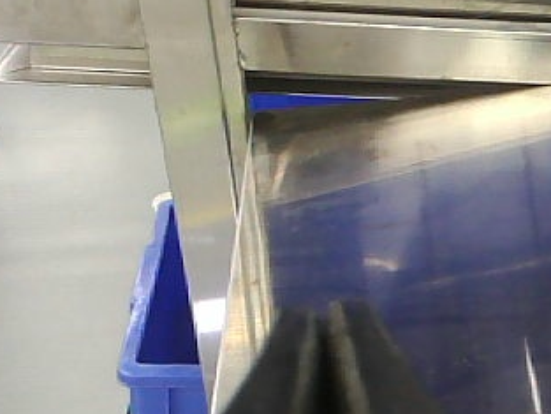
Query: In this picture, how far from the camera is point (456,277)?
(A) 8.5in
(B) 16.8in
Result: B
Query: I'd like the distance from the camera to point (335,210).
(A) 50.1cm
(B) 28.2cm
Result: A
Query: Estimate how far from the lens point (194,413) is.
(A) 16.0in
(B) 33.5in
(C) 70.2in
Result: B
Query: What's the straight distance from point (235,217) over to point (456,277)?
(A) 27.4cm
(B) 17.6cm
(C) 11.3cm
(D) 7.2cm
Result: A
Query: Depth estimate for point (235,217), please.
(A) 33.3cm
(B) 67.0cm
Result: B
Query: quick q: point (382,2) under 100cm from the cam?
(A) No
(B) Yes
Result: B
